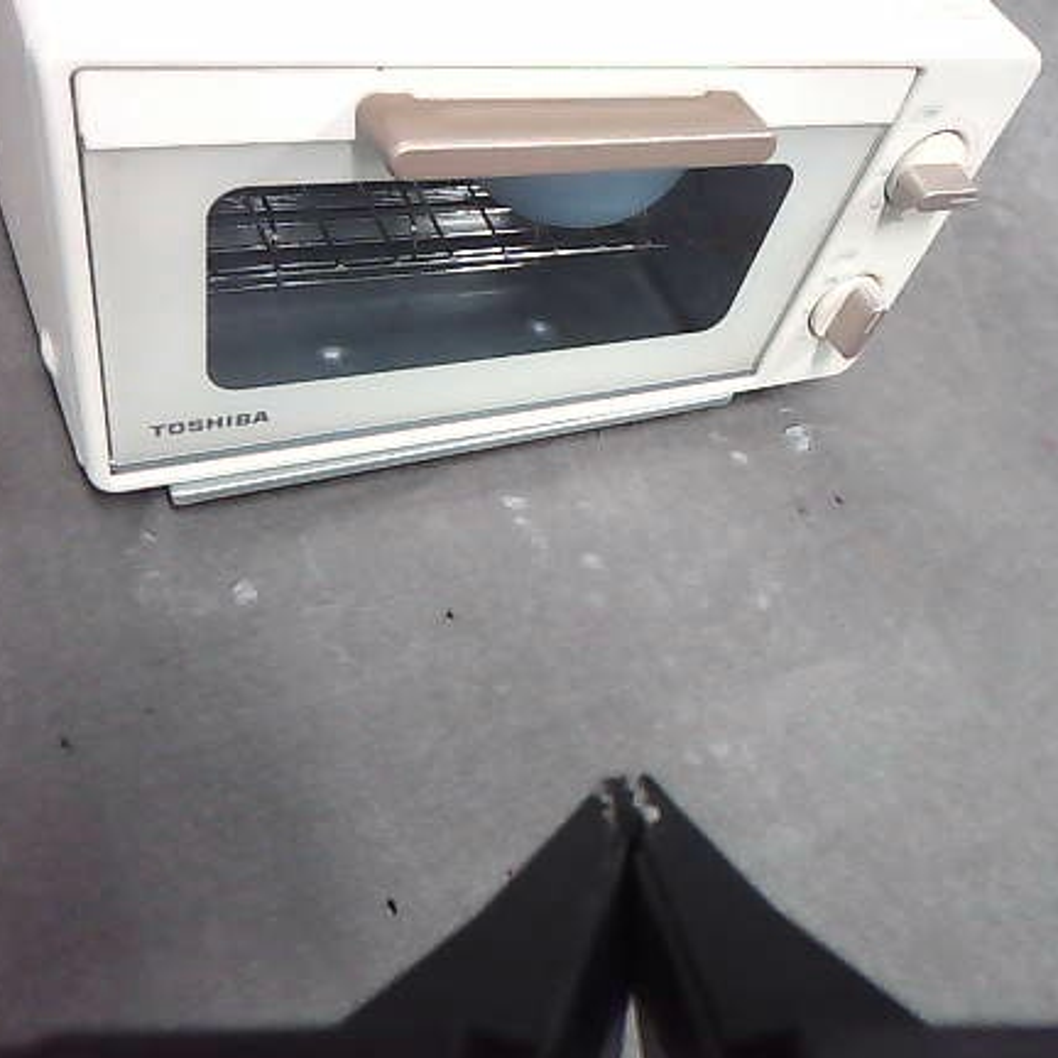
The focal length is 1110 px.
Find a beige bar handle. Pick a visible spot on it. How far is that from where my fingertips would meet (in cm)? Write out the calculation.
Where the fingertips would meet: pixel (636, 856), depth ≈ 12.3 cm
Beige bar handle: pixel (427, 135), depth ≈ 31.5 cm
Ahead = object depth - fingertip depth = 31.5 - 12.3 = 19.2 cm
Right of the fingertips ≈ -5.7 cm
Down from the fingertips ≈ -15.7 cm
Distance = √(ahead² + right² + down²) = √(19.2² + (-5.7)² + (-15.7)²) = 25.4 cm
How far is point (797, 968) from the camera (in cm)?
8.5
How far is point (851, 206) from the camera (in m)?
0.465
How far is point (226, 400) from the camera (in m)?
0.402
